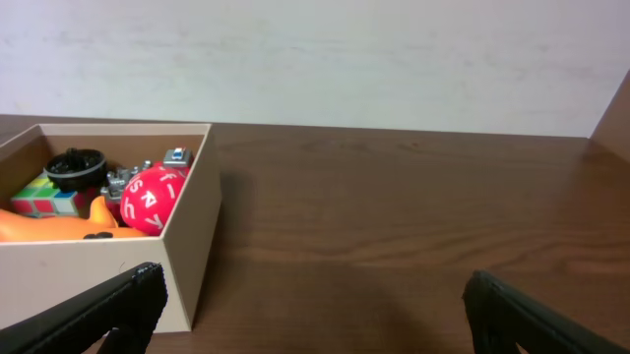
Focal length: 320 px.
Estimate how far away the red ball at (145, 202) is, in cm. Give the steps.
Physical span ≈ 5.7 cm
Edges: (135, 227), (162, 167)
Span in the image = √((162 − 135)² + (227 − 167)²) = 66 px
Distance from the camera = focal length × physical span ÷ span in the image = 320 × 5.7 ÷ 66 = 27.6 cm
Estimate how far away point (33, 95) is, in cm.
58.4
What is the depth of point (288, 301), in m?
0.280
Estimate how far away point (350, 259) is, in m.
0.326
